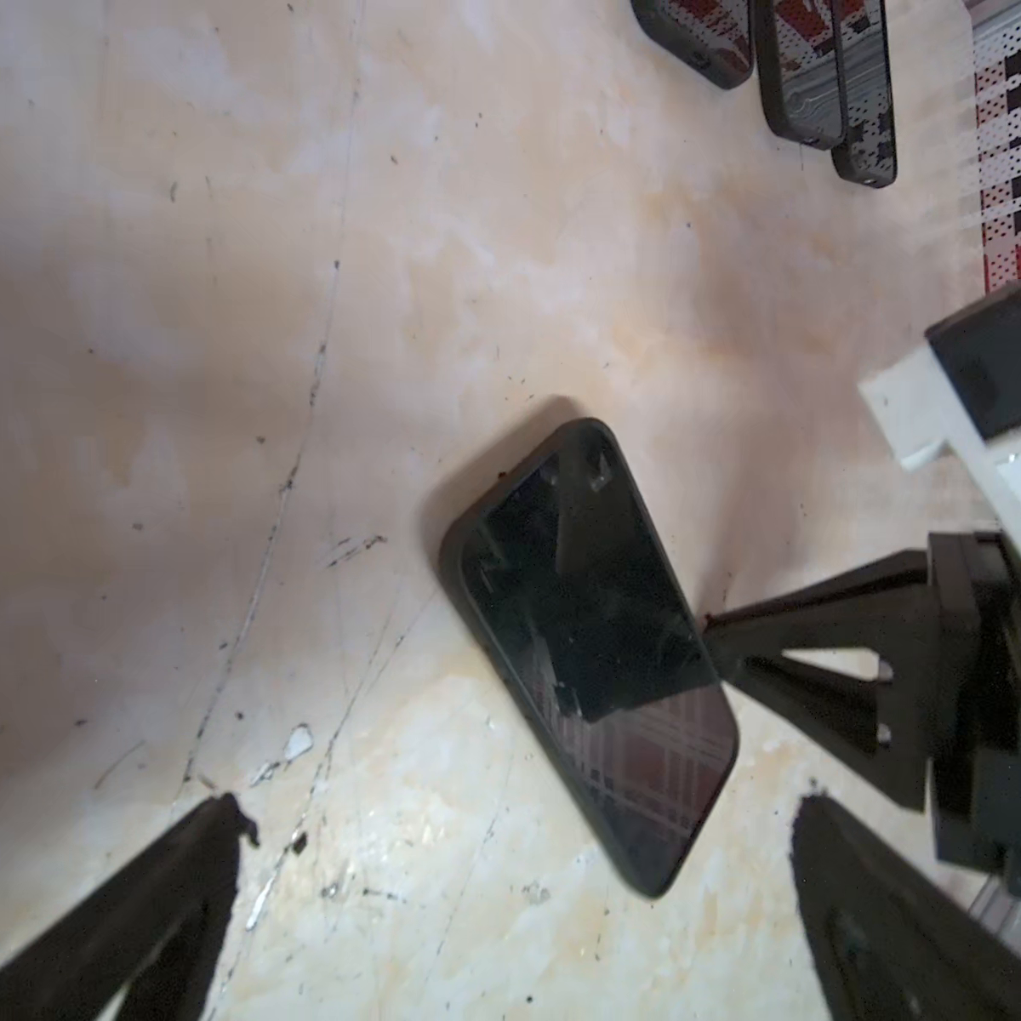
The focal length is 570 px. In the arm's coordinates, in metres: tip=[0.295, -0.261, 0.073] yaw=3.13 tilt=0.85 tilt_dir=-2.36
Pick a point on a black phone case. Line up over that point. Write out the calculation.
Black phone case: pixel (546, 448)
Where the gripper would land: (350, 742)
Offset right in the image ≈ 0.057 m
Offset up in the image ≈ 0.075 m
Image right, in the arm's axes = (cos(yaw), sin(yaw)) = (cos(3.13), sin(3.13)) = (-1.000, 0.012)
Image up, in the arm's axes = (-sin(yaw), cos(yaw)) = (-0.012, -1.000)
Move = offset right × image right + offset up × image up = 0.057 × (-1.000, 0.012) + 0.075 × (-0.012, -1.000) = (-0.058, -0.074) m
Goal = tip + move = (0.295, -0.261) + (-0.058, -0.074) = (0.237, -0.335) m
Length of the move = √((-0.058)² + (-0.074)²) = 0.094 m
Lined up before moving (within 0.02 m)? 0.094 ≥ 0.02, so no
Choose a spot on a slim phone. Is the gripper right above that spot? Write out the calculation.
Slim phone: pixel (864, 157)
Where the gripper would land: (350, 742)
Offset right in the image ≈ 0.294 m
Offset up in the image ≈ 0.260 m
Image right, in the arm's axes = (cos(yaw), sin(yaw)) = (cos(3.13), sin(3.13)) = (-1.000, 0.012)
Image up, in the arm's axes = (-sin(yaw), cos(yaw)) = (-0.012, -1.000)
Move = offset right × image right + offset up × image up = 0.294 × (-1.000, 0.012) + 0.260 × (-0.012, -1.000) = (-0.297, -0.256) m
Goal = tip + move = (0.295, -0.261) + (-0.297, -0.256) = (-0.002, -0.517) m
Length of the move = √((-0.297)² + (-0.256)²) = 0.392 m
Lined up (within 0.02 m)? 0.392 ≥ 0.02, so no
